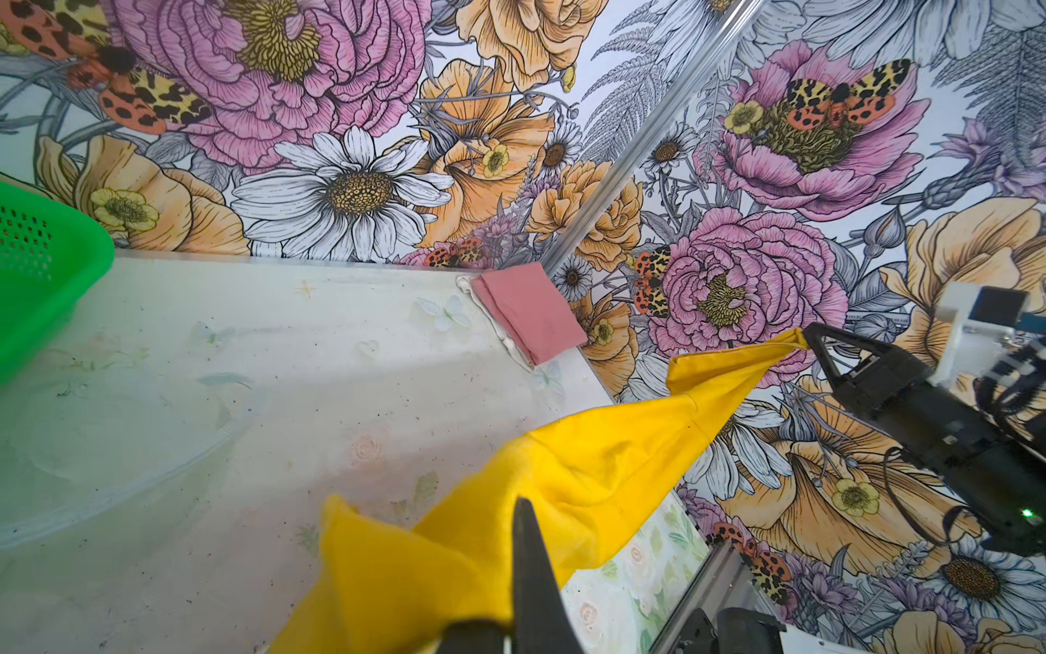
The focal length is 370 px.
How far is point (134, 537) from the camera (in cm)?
32.5
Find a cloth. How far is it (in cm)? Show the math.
Location: (524, 303)
Opposite edges: (501, 269), (559, 352)
Span in pixels = √((559 − 501)² + (352 − 269)²) = 101 px
Physical span ≈ 22.0 cm
Distance = focal length × physical span / span in pixels = 370 × 22.0 / 101 = 80.6 cm
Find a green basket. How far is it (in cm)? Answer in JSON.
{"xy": [74, 255], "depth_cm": 36.9}
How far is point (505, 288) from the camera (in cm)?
81.9
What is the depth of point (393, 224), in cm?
69.4
